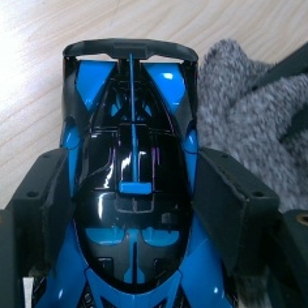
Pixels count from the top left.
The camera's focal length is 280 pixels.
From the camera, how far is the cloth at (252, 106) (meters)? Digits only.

0.133

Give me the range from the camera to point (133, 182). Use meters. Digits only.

0.088

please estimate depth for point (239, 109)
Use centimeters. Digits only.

13.6

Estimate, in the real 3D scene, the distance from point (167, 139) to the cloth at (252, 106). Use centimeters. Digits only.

5.0

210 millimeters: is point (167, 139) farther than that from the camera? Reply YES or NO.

NO.

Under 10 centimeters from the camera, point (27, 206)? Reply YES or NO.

YES.

